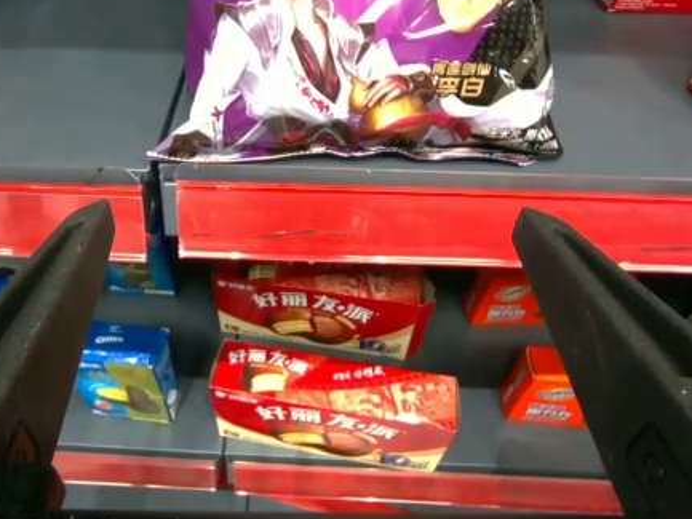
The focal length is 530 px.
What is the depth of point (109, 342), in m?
0.48
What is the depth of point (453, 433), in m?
0.47
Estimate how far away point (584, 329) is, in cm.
9.3
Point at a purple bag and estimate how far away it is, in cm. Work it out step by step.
Position in the image: (369, 50)
Opposite edges: (187, 56), (548, 56)
Apparent size = 548 - 187 = 361 px
Real size ≈ 15.5 cm
Distance from the camera = focal length * real size / apparent size = 530 * 15.5 / 361 = 22.8 cm
